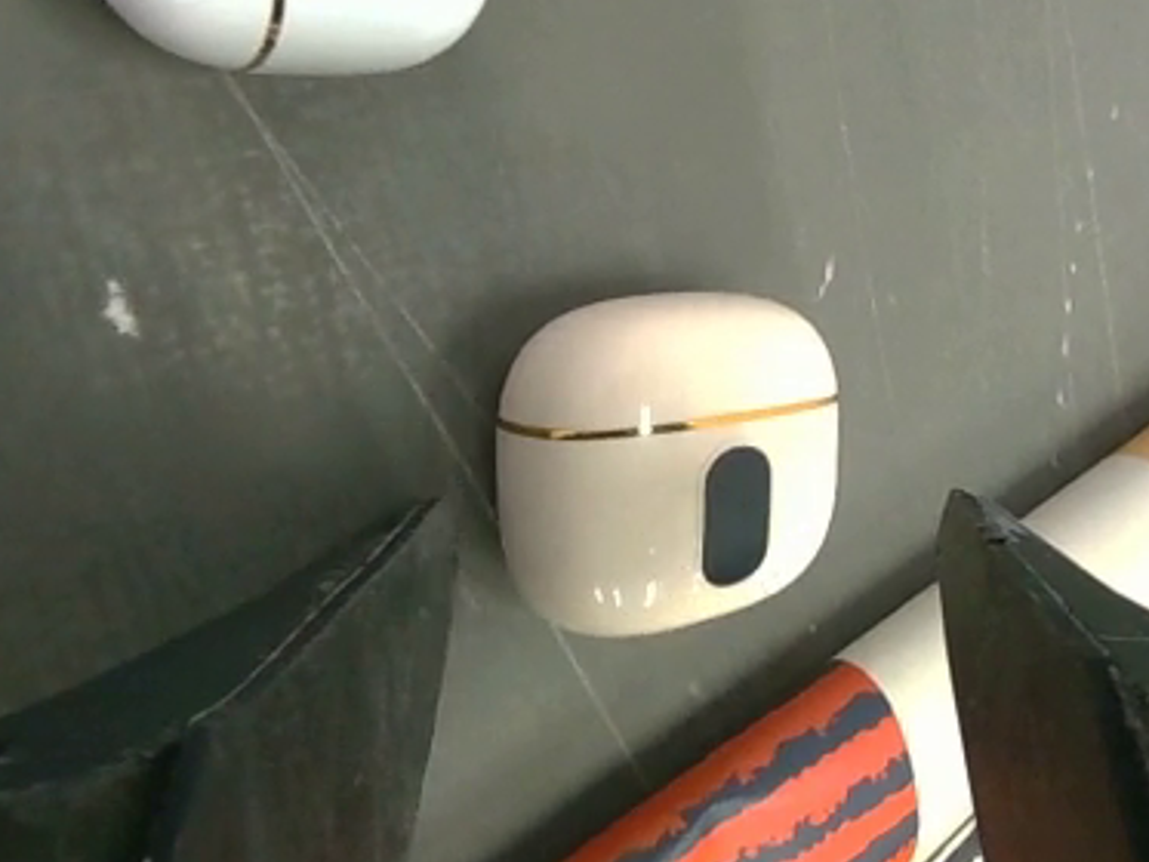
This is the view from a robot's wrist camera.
the cream charging case at (x=663, y=420) real width = 2 inches.
